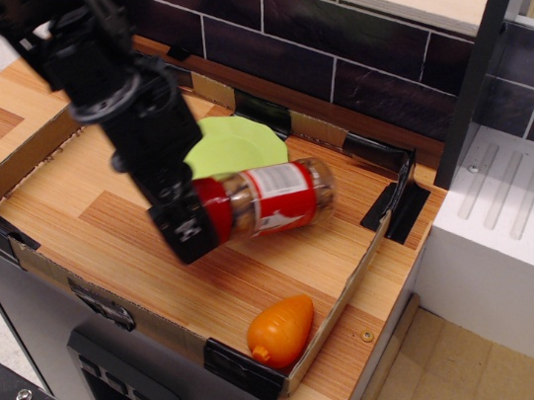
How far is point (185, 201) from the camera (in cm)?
31.8
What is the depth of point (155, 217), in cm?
31.7
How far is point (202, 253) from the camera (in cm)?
35.3
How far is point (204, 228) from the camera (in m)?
0.345
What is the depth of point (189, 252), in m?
0.347
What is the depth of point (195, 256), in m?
0.352
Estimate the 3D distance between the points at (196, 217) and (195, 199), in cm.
1.2
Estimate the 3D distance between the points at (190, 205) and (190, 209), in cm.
0.3
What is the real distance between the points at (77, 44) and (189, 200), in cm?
9.7
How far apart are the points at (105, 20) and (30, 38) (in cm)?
4.3
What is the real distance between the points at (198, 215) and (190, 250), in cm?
3.1
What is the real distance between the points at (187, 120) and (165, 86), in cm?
2.4
